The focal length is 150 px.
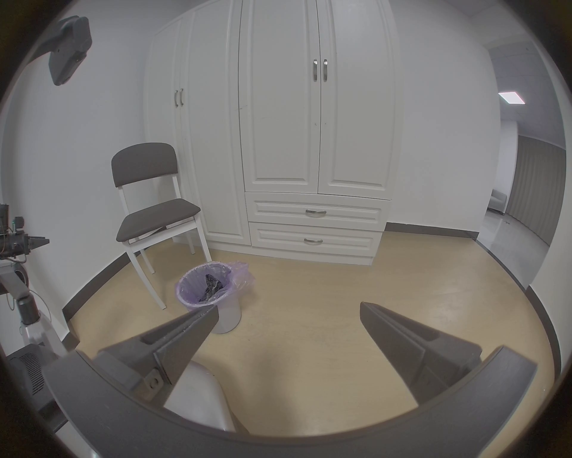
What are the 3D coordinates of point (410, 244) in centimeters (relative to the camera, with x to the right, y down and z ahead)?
(108.7, 13.2, 111.7)

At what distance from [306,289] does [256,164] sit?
708mm

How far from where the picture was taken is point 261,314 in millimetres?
652

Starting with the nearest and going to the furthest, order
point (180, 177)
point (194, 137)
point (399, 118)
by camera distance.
point (399, 118) → point (194, 137) → point (180, 177)

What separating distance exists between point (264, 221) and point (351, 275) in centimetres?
61.6

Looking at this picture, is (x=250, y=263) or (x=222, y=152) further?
(x=250, y=263)

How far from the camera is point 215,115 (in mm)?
662

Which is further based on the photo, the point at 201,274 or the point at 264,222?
the point at 264,222

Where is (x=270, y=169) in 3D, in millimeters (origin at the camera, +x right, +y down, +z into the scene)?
(-77, -307, 761)

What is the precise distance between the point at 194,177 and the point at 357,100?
0.987 meters

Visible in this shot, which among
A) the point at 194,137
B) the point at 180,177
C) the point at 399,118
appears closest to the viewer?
the point at 399,118

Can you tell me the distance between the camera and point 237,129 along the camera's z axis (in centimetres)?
68.7

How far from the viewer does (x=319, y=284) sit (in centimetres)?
81.3

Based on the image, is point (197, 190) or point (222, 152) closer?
point (222, 152)

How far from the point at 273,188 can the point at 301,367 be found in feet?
2.662

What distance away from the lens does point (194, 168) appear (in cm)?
82.3

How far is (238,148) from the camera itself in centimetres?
73.3

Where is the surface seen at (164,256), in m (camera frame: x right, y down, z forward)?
(-0.955, 0.212, 1.008)

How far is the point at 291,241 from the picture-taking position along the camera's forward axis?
3.084ft

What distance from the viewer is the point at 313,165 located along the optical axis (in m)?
0.715

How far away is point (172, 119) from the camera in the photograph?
691 millimetres

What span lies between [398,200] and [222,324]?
1560mm

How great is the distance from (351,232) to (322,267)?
0.282 meters
